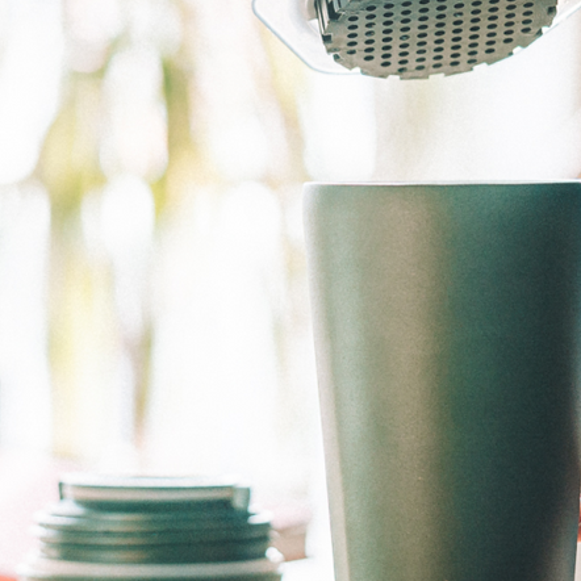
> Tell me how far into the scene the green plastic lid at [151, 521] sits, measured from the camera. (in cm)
71.3
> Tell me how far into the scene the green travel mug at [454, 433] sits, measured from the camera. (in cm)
61.4
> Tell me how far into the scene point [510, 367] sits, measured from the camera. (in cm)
61.7
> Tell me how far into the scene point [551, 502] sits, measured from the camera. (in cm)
62.5
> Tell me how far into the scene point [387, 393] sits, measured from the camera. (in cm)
61.7
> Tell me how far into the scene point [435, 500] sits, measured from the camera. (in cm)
61.6
